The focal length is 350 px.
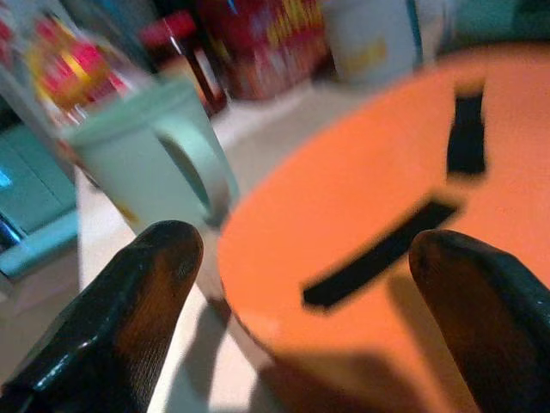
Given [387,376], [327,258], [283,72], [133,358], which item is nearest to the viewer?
[133,358]

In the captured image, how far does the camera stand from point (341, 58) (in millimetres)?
294

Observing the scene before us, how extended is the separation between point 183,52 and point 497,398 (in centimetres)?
38.5

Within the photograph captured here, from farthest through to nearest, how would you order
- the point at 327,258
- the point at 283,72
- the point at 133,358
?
the point at 283,72, the point at 327,258, the point at 133,358

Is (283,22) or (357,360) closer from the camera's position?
(357,360)

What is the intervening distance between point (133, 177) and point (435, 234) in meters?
0.146

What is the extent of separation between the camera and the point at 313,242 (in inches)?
6.25

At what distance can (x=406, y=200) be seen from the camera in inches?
6.19

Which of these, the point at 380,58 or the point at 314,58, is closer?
the point at 380,58

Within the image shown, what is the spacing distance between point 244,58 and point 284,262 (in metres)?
0.274

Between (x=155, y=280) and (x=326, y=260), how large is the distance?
3.44 inches

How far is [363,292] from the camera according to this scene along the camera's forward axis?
12.5 centimetres

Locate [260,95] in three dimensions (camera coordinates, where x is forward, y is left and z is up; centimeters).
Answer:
(37.5, 1.8, 11.8)

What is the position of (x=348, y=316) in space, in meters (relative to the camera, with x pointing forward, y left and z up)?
(0.118, -0.024, -0.037)

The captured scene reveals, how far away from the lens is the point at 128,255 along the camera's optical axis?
0.247 feet

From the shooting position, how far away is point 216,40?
0.367m

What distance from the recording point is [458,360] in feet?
0.269

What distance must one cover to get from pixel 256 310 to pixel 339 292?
32mm

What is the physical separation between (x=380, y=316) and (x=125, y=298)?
0.265ft

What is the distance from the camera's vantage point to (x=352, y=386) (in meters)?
0.095

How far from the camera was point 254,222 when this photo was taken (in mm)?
177

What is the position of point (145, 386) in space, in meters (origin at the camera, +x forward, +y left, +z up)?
(0.071, 0.027, -0.037)

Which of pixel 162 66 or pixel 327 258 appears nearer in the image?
pixel 327 258
